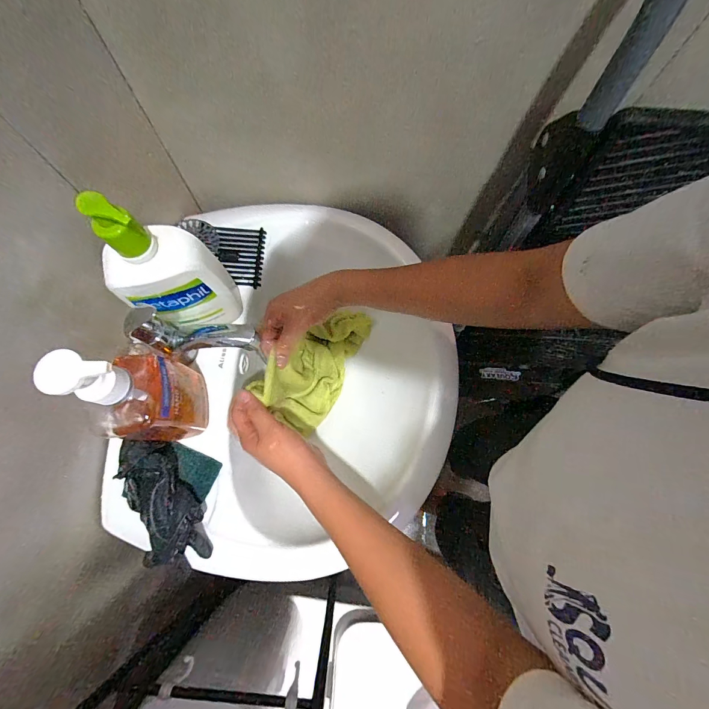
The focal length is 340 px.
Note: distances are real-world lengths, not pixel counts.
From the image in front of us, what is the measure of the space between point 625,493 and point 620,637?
6.9cm

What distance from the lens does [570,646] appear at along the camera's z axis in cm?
17.2

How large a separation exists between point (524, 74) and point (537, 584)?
453 millimetres

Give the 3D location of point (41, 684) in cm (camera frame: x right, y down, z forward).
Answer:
(-30.5, 32.2, 32.6)

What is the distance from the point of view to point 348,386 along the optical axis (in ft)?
1.714

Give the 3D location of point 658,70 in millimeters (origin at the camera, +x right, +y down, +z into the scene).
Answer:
(291, -272, 321)

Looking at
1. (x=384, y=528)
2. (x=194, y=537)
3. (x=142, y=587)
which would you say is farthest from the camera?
(x=142, y=587)

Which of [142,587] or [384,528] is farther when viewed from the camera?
[142,587]

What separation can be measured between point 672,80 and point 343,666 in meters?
1.151

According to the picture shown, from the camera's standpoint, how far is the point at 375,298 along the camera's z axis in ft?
1.279

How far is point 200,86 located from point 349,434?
1.488 feet

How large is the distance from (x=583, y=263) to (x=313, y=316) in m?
0.274

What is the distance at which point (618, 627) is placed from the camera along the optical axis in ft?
0.505

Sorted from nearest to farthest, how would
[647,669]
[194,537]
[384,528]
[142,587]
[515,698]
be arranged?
1. [647,669]
2. [515,698]
3. [384,528]
4. [194,537]
5. [142,587]

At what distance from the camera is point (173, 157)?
45.5cm

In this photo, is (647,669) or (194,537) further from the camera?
(194,537)

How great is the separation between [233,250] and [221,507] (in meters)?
0.326

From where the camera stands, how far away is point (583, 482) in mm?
214

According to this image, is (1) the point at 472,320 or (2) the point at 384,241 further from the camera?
(2) the point at 384,241

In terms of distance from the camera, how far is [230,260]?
0.458 meters

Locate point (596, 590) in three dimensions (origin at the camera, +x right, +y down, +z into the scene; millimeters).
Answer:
(123, 120, 170)

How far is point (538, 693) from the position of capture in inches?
6.92

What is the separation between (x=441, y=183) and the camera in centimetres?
48.4
